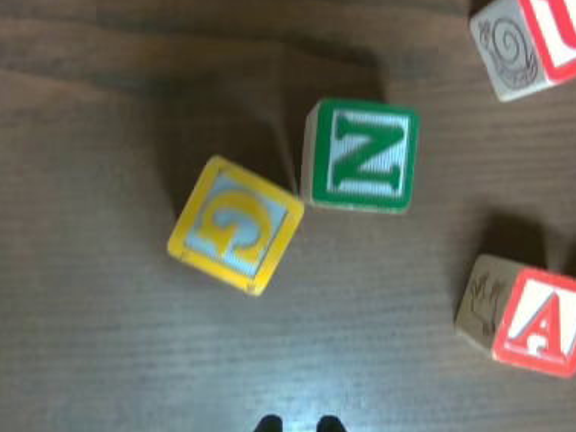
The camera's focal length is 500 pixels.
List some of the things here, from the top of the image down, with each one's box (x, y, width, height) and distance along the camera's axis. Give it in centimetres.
1. wooden letter block: [301, 99, 118, 115]; 13.9 cm
2. wooden letter block: [168, 157, 136, 139]; 13.9 cm

